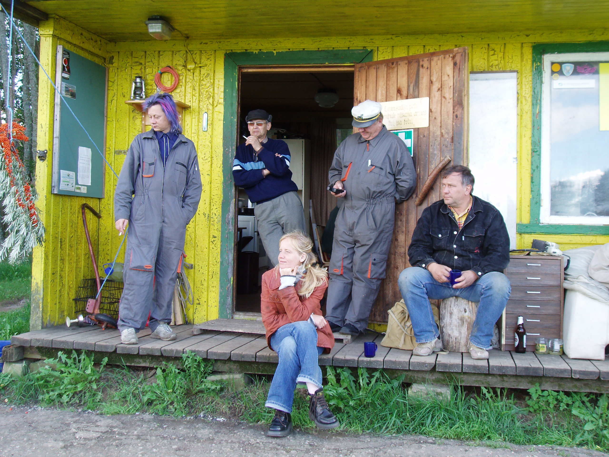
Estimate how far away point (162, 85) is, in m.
4.617
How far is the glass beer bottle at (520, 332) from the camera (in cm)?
337.3
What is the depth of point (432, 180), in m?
3.830
